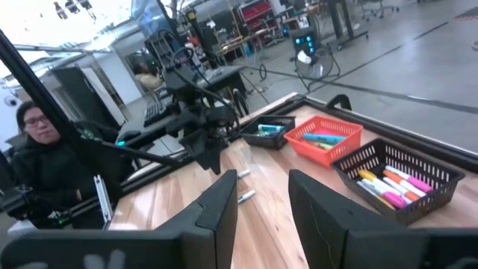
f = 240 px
Sharing only one half of the picture, right or left, which half would mostly show the black basket @ (379, 153)? Answer: Right
Right or left: which direction should I push the black basket @ (379, 153) to close its gap with the photo's centre line? Answer: Left
